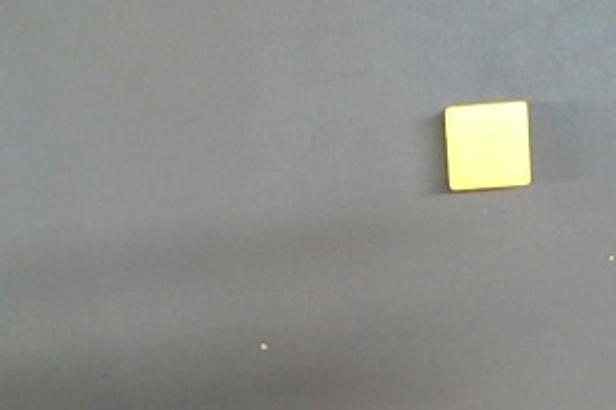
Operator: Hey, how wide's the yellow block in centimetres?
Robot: My estimate is 5.0 centimetres.
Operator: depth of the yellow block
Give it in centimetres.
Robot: Estimated at 48.3 centimetres.
